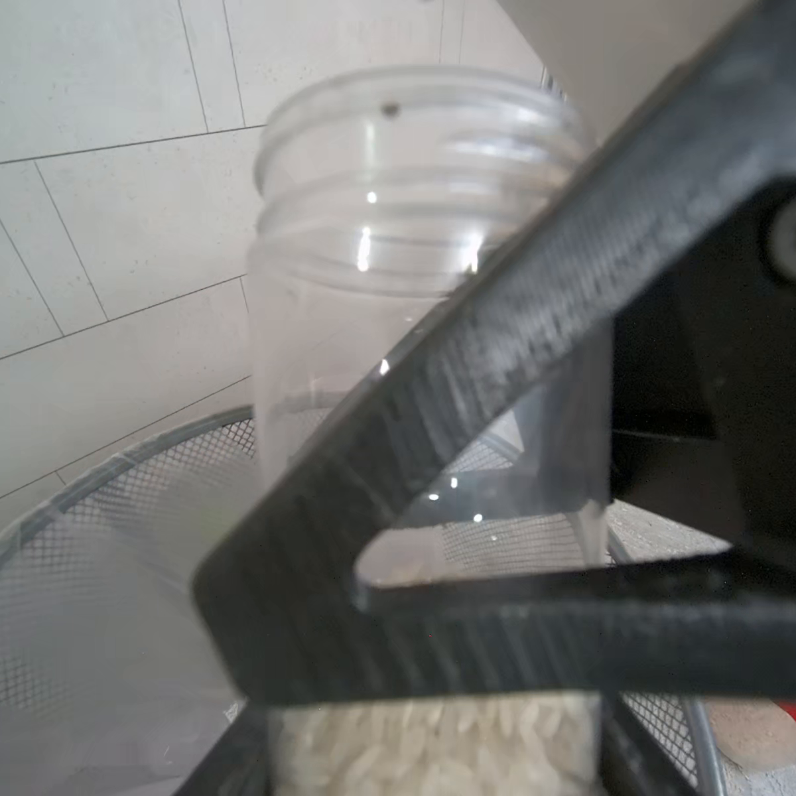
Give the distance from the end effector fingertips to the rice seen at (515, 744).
approx 37 mm
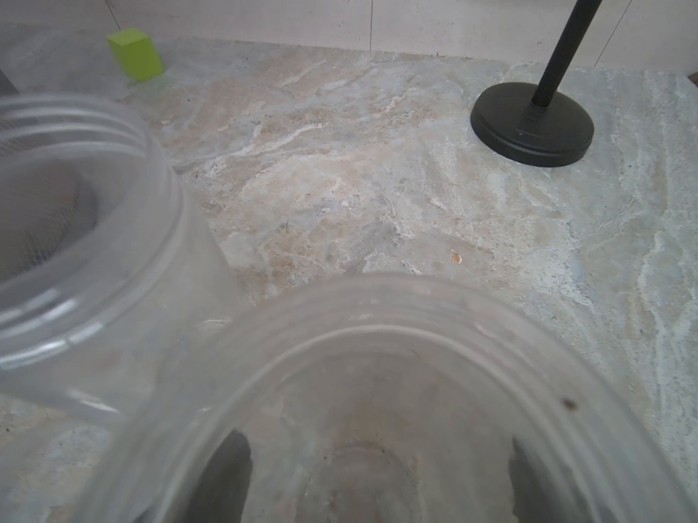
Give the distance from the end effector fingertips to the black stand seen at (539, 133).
approx 285 mm
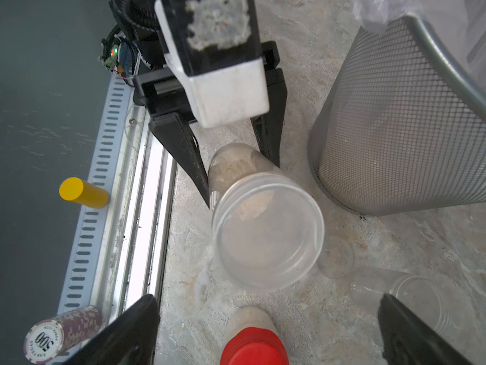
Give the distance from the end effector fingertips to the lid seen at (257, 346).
approx 162 mm
